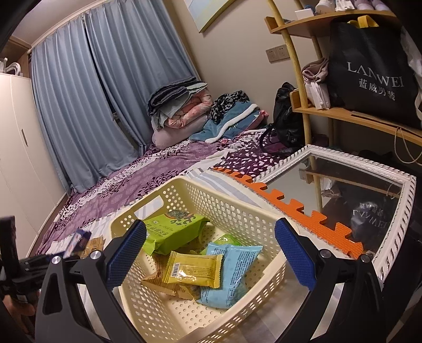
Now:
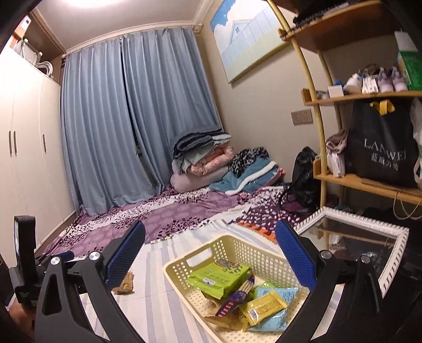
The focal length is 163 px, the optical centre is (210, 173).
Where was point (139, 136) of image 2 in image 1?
[114, 102]
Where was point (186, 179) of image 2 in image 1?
[166, 134]
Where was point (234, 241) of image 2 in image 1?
[187, 185]
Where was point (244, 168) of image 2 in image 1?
[223, 114]
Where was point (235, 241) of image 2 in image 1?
[188, 185]
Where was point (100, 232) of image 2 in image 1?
[88, 206]
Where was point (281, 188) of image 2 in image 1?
[264, 130]
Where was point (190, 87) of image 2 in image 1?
[161, 44]
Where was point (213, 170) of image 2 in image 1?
[192, 121]
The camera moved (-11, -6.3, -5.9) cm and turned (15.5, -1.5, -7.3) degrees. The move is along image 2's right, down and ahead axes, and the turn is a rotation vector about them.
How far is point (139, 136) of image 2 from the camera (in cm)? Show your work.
Same point in image 1: (114, 102)
Lens distortion: too large to triangulate
Depth ≈ 148.8 cm
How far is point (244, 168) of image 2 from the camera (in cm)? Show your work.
Same point in image 1: (223, 114)
Lens distortion: small
Without the rotation = (223, 114) rotated by (-15.5, 1.5, 7.3) degrees = (231, 162)
Shift in x = 231 - 244 = -13 px
Pixels from centre = 231 - 210 = 21 px
Depth = (focal length × move right - pixels from centre × move ahead) / shift = (163 × (-11) - 21 × (-5.9)) / (-13) = (-1793 - (-123.9)) / (-13) = -1669.1 / (-13) = 128.4 cm
